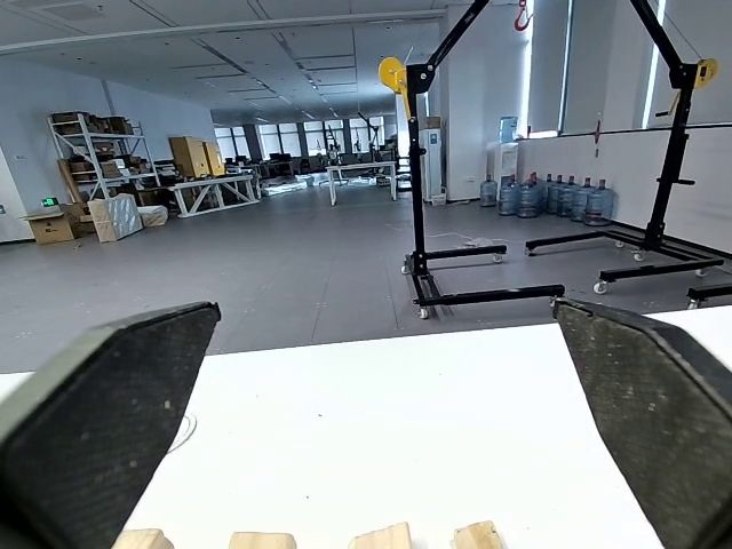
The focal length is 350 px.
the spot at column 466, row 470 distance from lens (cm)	25.6
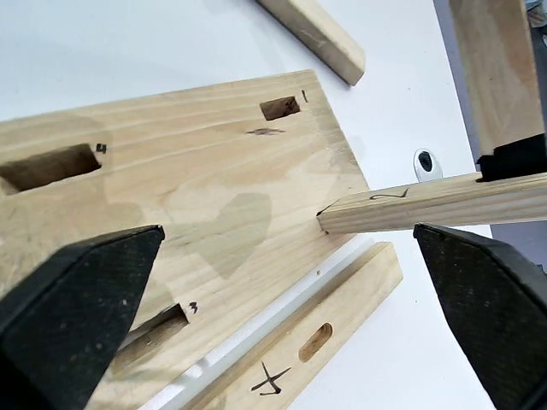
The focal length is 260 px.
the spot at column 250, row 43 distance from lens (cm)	22.2
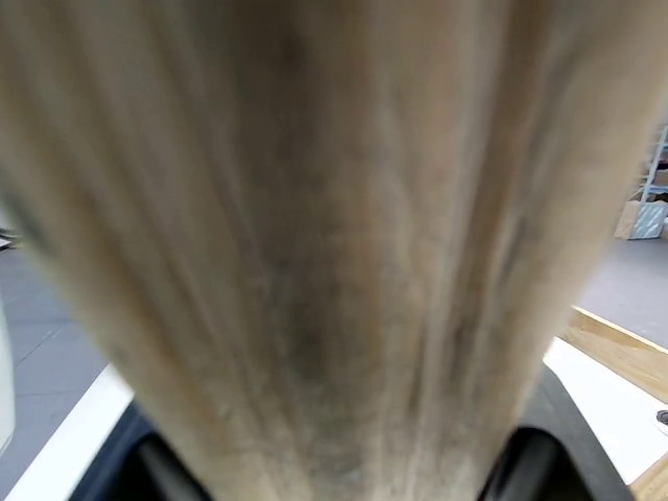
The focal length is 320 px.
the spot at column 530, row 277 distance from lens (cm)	4.9
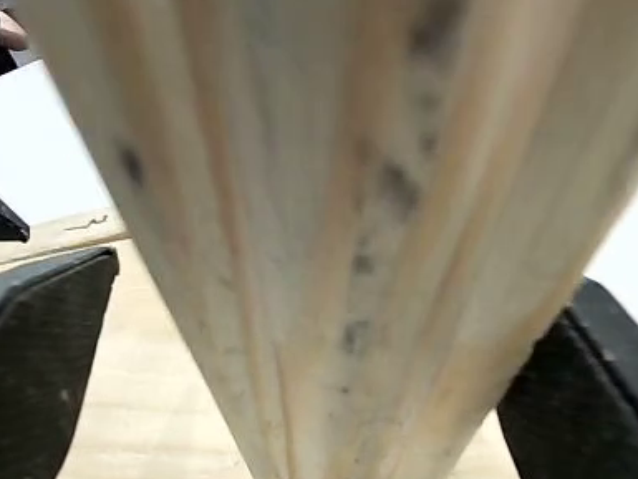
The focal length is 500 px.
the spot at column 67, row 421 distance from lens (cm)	7.8
